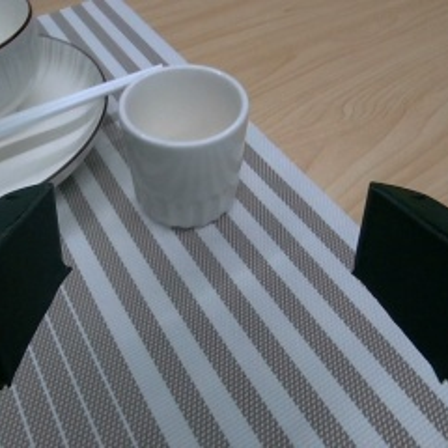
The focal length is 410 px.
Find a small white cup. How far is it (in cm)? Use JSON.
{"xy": [183, 107], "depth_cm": 22.8}
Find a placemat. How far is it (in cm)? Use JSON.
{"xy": [219, 342], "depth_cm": 19.8}
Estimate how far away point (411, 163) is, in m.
0.266
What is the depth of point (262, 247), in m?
0.229
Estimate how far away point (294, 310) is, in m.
0.207
